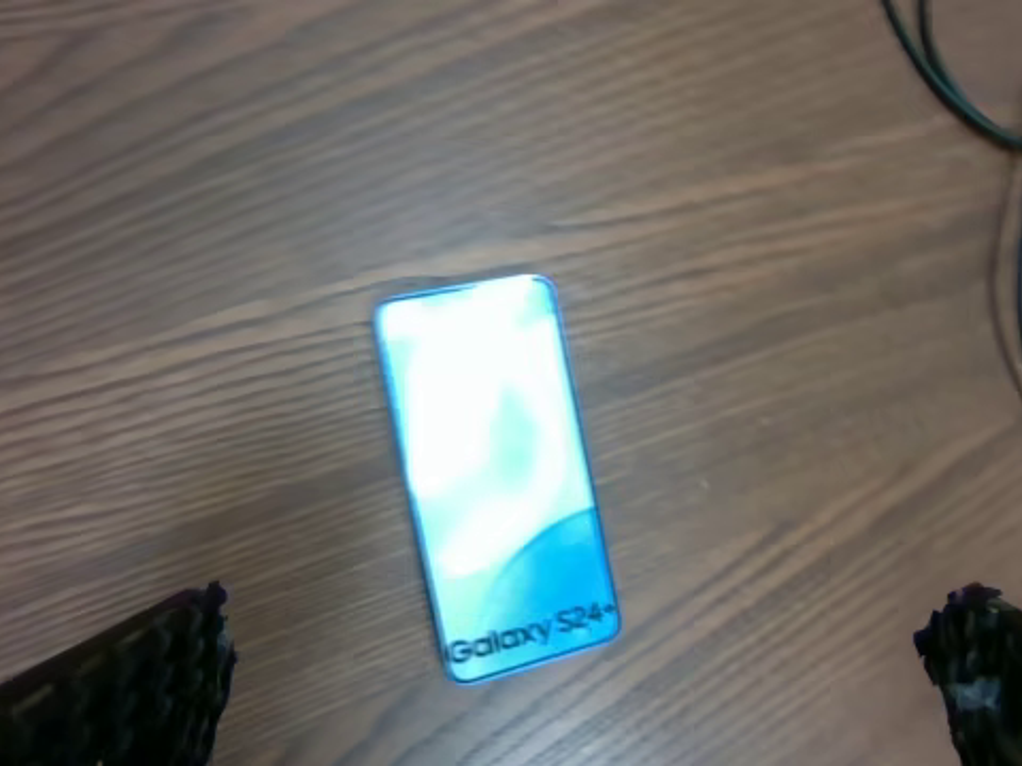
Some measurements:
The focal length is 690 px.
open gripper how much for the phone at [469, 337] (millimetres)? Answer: about 76 millimetres
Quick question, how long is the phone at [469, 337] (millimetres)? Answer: about 159 millimetres
